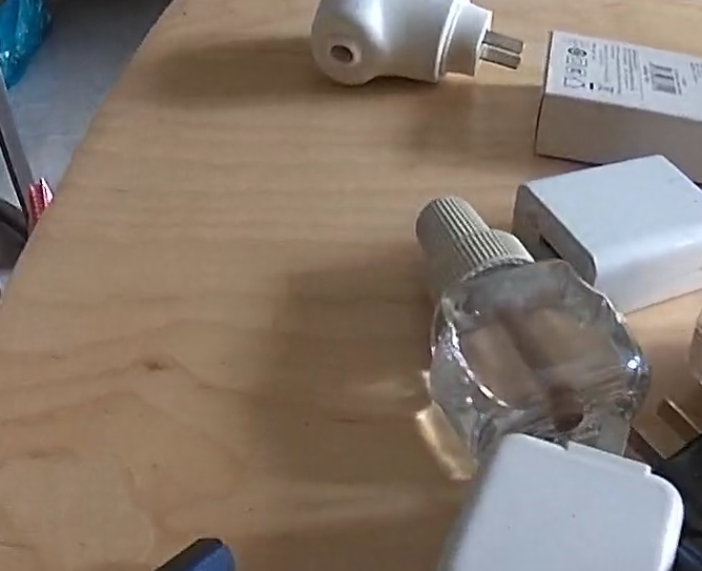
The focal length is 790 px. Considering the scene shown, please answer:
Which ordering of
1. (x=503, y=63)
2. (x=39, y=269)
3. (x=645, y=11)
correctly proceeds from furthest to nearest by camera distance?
(x=645, y=11), (x=503, y=63), (x=39, y=269)

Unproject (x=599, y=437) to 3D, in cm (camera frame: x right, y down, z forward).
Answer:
(5.1, 3.1, 15.5)

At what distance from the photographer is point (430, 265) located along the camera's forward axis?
0.674ft

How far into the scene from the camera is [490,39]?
0.949ft

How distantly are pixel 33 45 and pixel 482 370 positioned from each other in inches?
49.32

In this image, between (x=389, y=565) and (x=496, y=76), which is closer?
(x=389, y=565)

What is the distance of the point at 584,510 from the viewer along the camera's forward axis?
0.434 ft

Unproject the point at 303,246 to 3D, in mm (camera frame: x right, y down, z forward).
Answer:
(-14, -12, 234)

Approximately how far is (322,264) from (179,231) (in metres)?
0.049

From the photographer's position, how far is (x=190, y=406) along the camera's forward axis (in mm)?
191

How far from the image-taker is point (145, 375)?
0.653ft

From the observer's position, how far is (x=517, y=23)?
0.356 meters

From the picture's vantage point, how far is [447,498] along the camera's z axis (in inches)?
6.64

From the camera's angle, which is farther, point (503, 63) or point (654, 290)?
point (503, 63)

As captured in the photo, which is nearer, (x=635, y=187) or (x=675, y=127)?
(x=635, y=187)

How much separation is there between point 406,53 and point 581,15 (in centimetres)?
13.2

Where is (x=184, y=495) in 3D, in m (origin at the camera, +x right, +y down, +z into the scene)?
(-0.039, 0.047, 0.172)

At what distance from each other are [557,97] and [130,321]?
15.3cm

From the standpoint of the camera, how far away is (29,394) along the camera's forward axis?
0.641ft

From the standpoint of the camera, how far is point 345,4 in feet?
0.914

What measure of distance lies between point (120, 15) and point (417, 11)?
1197mm

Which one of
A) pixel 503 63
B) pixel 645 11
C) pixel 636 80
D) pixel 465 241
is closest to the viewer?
pixel 465 241

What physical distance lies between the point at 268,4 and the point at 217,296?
21.3cm
